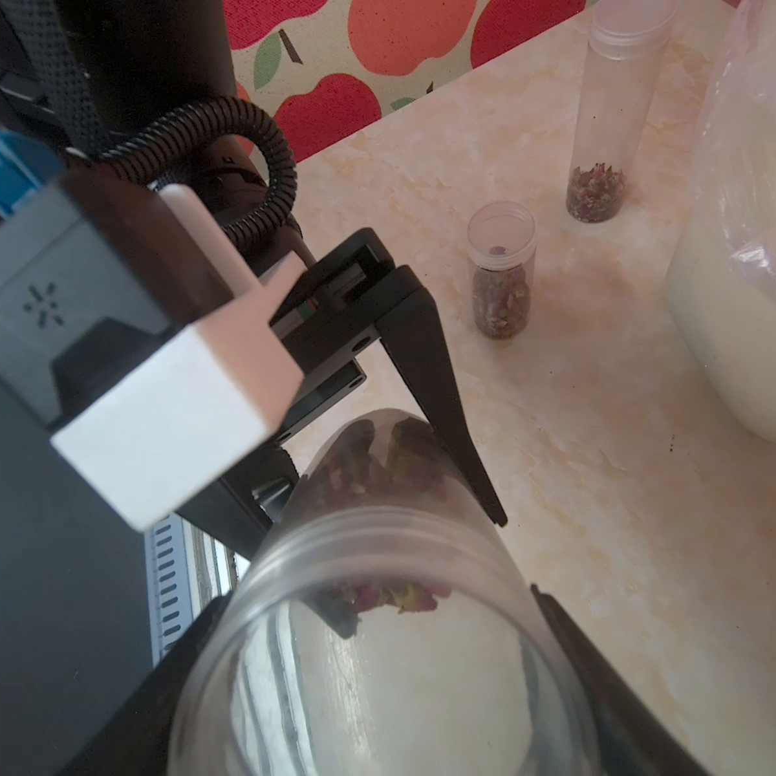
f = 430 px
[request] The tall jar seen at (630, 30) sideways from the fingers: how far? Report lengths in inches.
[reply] right: 6.9 in
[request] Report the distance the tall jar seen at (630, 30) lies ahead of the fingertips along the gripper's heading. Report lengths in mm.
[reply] 311 mm
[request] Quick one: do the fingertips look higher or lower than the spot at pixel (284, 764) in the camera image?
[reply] higher
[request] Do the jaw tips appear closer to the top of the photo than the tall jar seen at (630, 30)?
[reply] no
